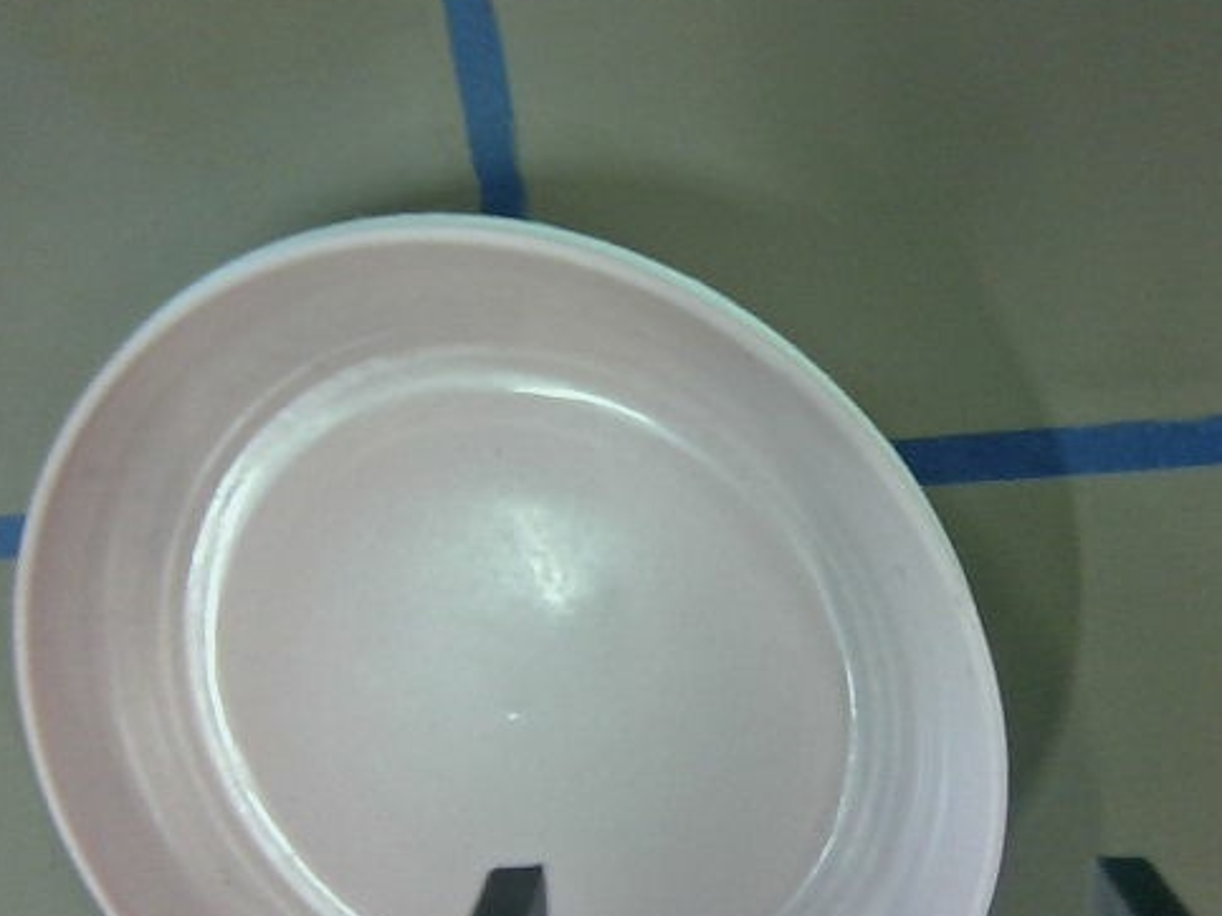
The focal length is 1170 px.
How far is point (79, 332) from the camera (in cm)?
25.5
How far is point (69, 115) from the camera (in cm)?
24.0
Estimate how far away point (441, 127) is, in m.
0.229
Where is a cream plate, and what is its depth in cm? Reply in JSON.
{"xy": [454, 552], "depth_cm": 24.7}
